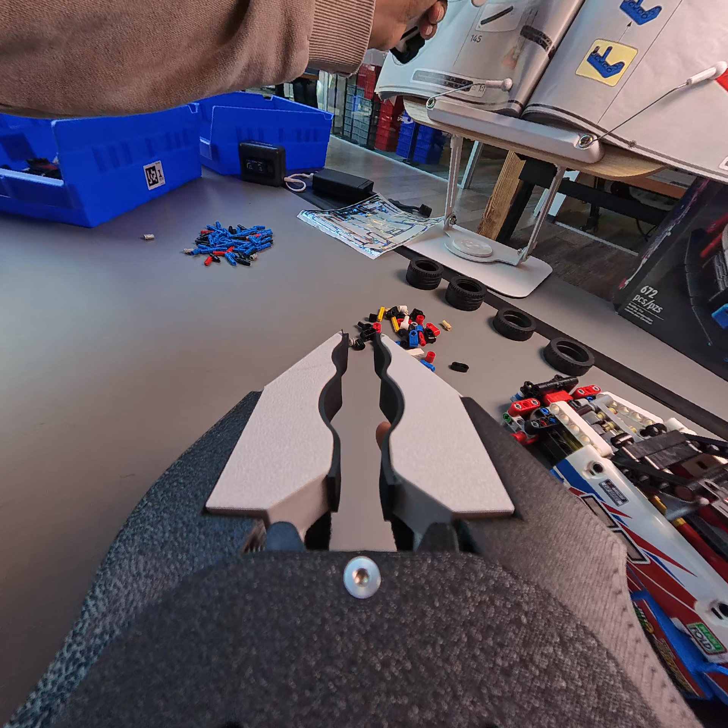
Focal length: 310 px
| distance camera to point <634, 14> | 25.6 cm |
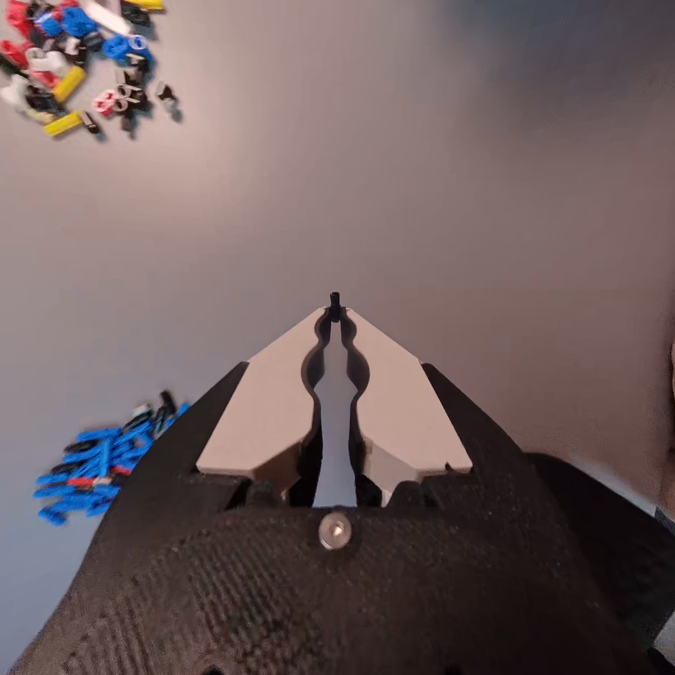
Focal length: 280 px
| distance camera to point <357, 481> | 20.2 cm |
